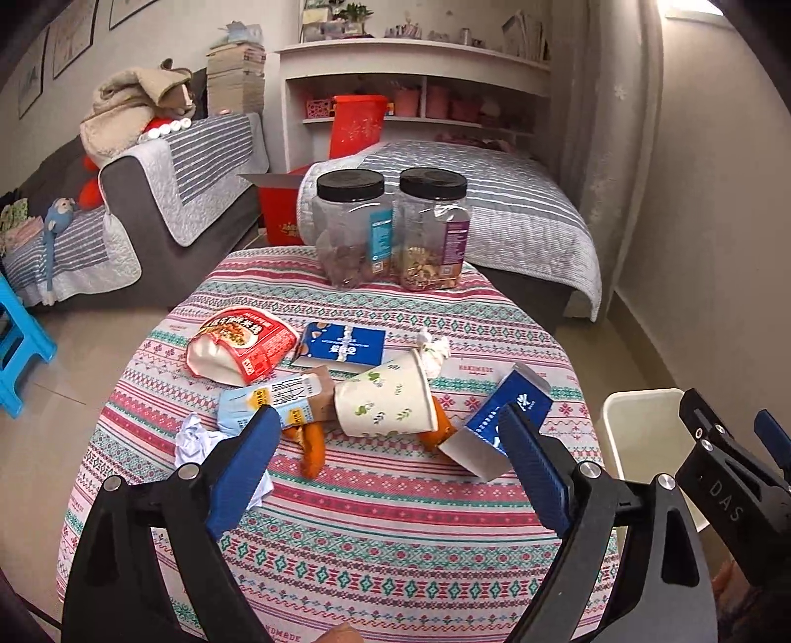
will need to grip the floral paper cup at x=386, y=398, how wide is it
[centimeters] 8.4 centimeters.
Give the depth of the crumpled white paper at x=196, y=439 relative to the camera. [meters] 0.191 meters.
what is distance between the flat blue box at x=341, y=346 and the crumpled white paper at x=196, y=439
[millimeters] 191 millimeters.
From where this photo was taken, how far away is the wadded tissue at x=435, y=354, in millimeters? 333 millimeters.
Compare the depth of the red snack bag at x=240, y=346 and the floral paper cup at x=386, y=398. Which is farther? The red snack bag.
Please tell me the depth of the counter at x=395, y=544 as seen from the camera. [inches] 8.1 inches.
